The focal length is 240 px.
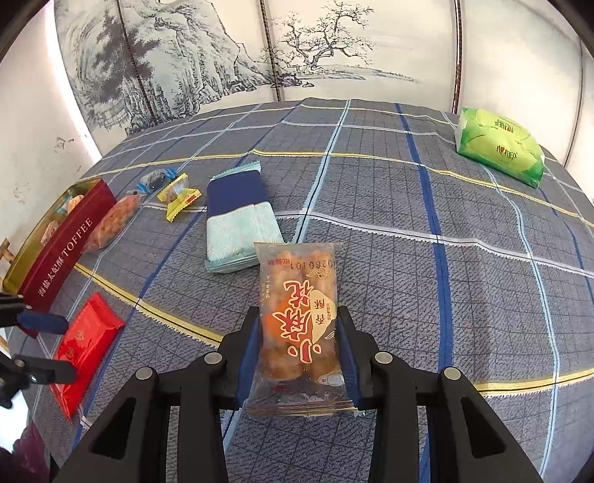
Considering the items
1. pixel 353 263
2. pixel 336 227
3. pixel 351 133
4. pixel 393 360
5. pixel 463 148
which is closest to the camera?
pixel 393 360

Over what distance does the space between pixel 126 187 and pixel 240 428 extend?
37.6 centimetres

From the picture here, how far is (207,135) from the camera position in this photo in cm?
38.4

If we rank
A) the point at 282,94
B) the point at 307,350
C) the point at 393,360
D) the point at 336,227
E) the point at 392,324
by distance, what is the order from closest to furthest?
the point at 393,360
the point at 307,350
the point at 392,324
the point at 336,227
the point at 282,94

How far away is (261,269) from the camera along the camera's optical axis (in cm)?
12.4

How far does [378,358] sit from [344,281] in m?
0.071

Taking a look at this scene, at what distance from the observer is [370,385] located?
65mm

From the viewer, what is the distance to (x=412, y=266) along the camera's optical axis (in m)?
0.143

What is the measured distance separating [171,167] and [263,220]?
0.241 meters

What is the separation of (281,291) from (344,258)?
0.188ft

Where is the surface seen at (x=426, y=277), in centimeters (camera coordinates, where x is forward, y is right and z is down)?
(13.6, 8.4, 2.3)

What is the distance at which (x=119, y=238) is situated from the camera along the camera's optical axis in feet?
0.694

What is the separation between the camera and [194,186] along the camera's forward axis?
252 mm

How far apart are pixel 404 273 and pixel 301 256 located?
69 mm

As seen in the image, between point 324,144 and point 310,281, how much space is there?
0.218 m

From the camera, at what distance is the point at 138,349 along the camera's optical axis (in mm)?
123

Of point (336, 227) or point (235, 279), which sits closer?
point (235, 279)

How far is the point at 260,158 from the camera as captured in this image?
0.271 metres

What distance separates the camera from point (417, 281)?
0.135 metres

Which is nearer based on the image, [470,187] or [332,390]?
[332,390]

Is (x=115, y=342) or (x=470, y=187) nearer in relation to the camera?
(x=115, y=342)

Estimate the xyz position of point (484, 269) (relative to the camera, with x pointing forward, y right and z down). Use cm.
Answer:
(13.0, 13.6, 1.9)

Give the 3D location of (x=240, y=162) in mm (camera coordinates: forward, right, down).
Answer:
(273, -69, -97)
